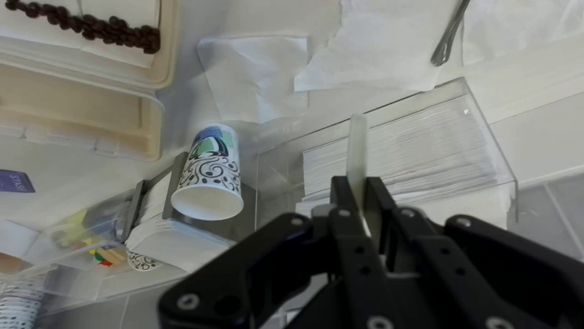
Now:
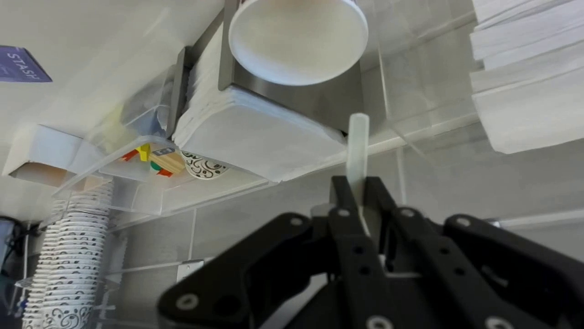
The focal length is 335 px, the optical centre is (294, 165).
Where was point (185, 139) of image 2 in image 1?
[135, 244]
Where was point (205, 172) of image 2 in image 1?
[143, 265]
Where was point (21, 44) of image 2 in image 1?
[24, 170]
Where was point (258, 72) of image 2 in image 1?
[186, 214]
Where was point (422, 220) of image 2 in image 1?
on the gripper
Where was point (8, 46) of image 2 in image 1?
[12, 171]
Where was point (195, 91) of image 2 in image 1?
[146, 211]
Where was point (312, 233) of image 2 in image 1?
on the gripper
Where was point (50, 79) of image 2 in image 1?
[34, 191]
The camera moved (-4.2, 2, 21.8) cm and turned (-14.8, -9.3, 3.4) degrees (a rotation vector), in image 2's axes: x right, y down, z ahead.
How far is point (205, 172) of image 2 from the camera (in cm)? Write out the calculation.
Match in image 1: (143, 265)
Lens distortion: small
With the camera's turn undone = (143, 265) rotated by (14.8, 9.3, -3.4) degrees = (213, 179)
Parallax in x = 213 − 205 = 8 px, too small to triangulate
Depth by eye ≈ 50.4 cm
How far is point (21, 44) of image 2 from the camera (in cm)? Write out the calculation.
Match in image 1: (24, 170)
Lens distortion: small
With the camera's turn undone = (24, 170) rotated by (14.8, 9.3, -3.4) degrees = (98, 99)
Parallax in x = 98 − 21 = 77 px
Pixels from centre = 98 − 294 = -196 px
Depth = (focal length × move right − pixels from centre × move ahead) / parallax = (335 × (-4.2) − (-196) × 21.8) / 77 = (-1407 − (-4272.8)) / 77 = 2865.8 / 77 = 37.2 cm
